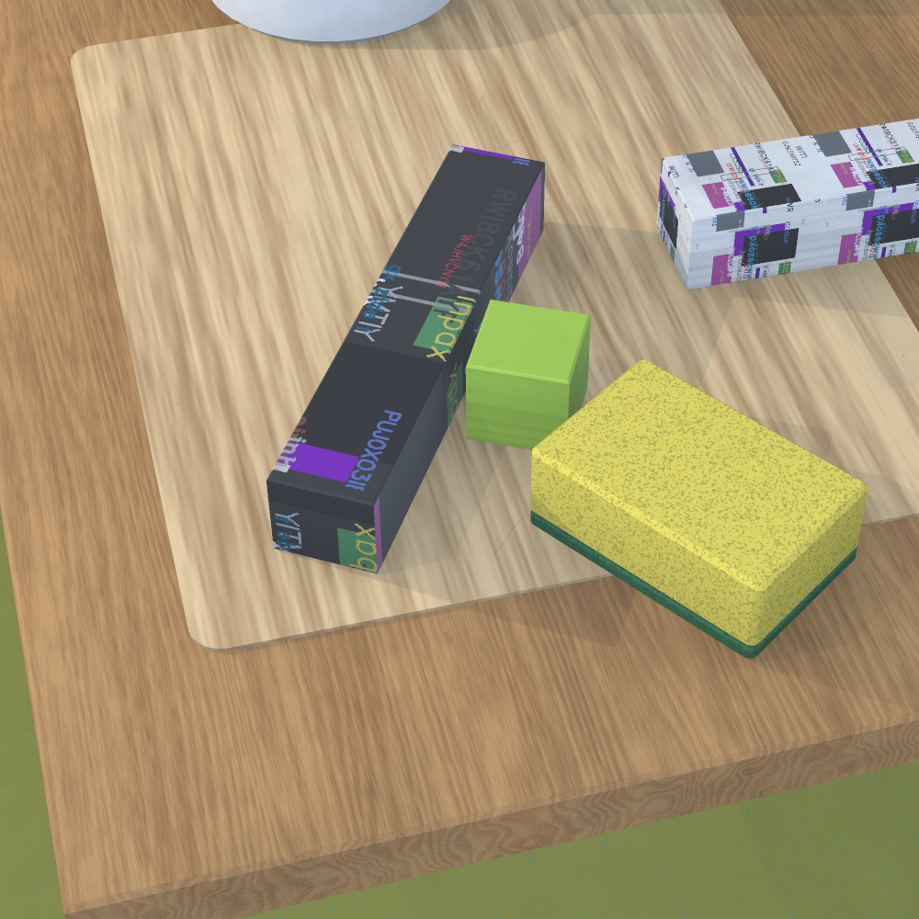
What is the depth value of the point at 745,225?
0.862 meters.
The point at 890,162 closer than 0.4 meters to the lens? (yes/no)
No.
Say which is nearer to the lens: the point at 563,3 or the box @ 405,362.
The box @ 405,362.
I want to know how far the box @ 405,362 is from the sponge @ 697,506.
0.129 meters.
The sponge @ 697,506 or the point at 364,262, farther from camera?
The point at 364,262.
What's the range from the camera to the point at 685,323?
0.866 meters.
